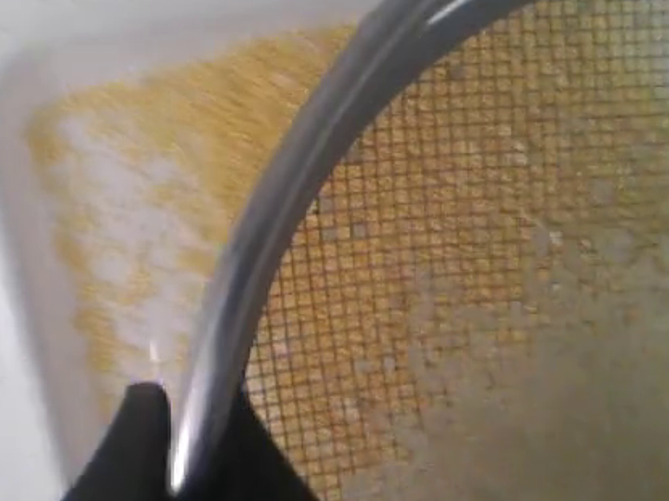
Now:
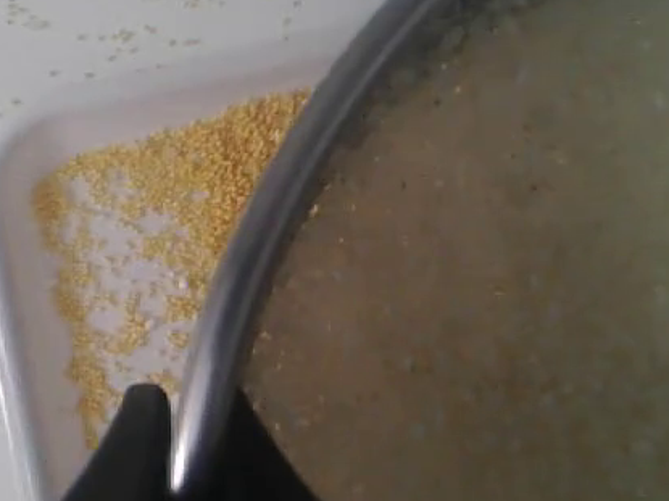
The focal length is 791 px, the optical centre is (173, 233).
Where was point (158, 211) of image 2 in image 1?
[165, 157]
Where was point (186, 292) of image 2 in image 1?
[199, 244]
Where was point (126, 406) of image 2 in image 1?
on the gripper
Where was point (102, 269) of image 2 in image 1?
[106, 215]
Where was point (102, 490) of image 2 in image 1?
on the gripper
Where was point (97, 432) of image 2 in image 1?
[100, 383]
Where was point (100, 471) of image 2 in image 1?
on the gripper
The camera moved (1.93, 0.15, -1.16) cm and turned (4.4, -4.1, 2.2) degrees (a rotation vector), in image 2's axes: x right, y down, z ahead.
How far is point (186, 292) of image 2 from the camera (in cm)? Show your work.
Match in image 1: (199, 244)
Lens distortion: small
Without the rotation = (199, 244) rotated by (-4.4, 4.1, -2.2) degrees = (258, 303)
Disparity in x = 258 − 186 = 72 px
Pixels from centre = 258 − 173 = 85 px
Depth = (focal length × move right − pixels from centre × move ahead) ÷ disparity = (791 × 1.93 − 85 × (-1.16)) ÷ 72 = (1526.63 − (-98.6)) ÷ 72 = 1625.23 ÷ 72 = 22.6 cm
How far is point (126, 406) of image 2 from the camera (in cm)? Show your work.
Match in image 1: it moves with the camera, so can't triangulate
Depth ≈ 10.7 cm
